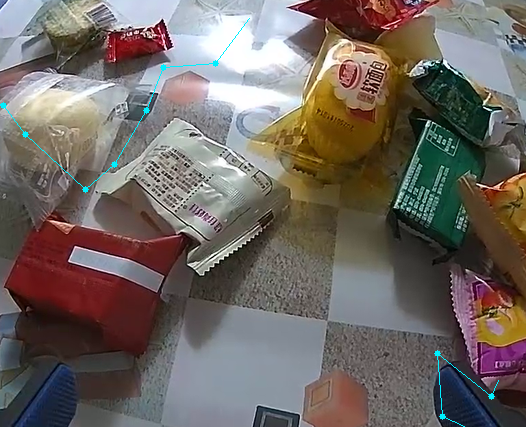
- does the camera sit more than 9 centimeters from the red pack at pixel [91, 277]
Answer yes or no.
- Yes.
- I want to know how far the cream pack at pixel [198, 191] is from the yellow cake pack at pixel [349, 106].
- About 8.7 centimeters.
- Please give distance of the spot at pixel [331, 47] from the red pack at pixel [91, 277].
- About 17.4 centimeters.
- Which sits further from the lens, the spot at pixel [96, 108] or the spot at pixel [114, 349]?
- The spot at pixel [96, 108].
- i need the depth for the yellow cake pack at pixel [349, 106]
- About 20.6 centimeters.
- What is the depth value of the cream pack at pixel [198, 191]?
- About 20.0 centimeters.
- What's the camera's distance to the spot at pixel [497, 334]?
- About 15.9 centimeters.
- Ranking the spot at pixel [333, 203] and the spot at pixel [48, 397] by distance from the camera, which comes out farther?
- The spot at pixel [333, 203].
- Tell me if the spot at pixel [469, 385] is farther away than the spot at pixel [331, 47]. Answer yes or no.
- No.
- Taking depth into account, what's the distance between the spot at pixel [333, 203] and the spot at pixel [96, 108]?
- About 13.8 centimeters.
